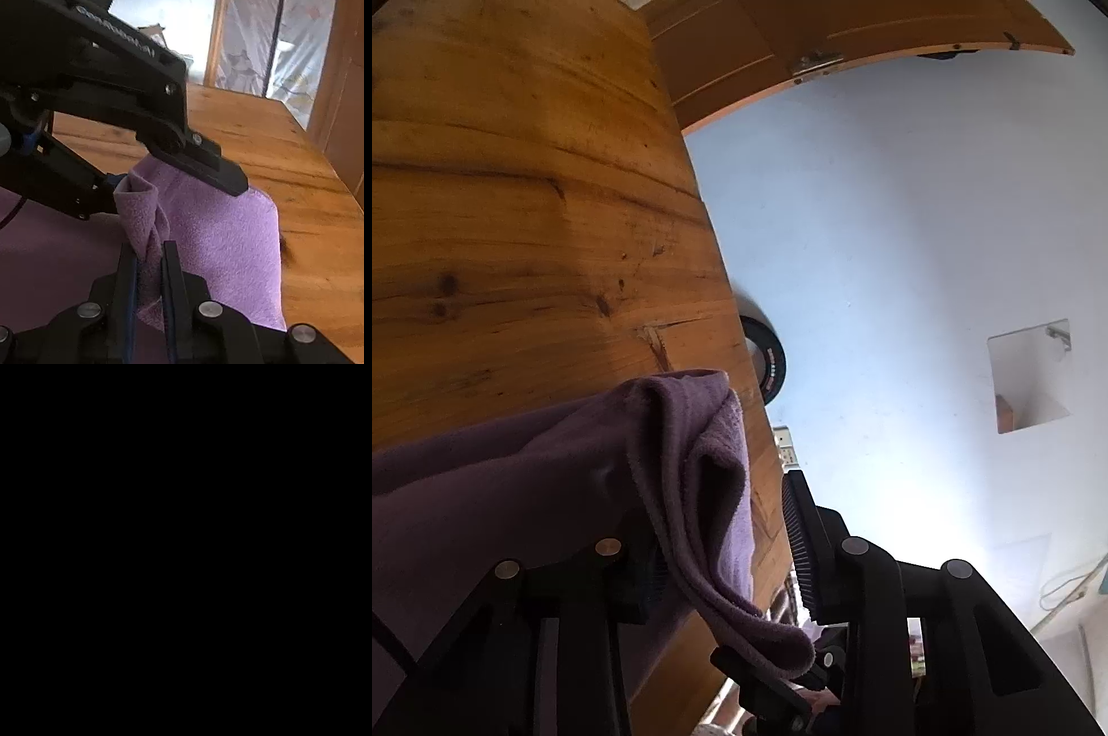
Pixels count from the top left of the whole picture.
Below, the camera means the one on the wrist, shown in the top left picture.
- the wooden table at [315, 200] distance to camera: 33cm
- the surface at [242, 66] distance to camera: 183cm
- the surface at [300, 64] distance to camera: 185cm
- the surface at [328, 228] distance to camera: 29cm
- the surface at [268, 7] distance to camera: 163cm
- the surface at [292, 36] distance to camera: 174cm
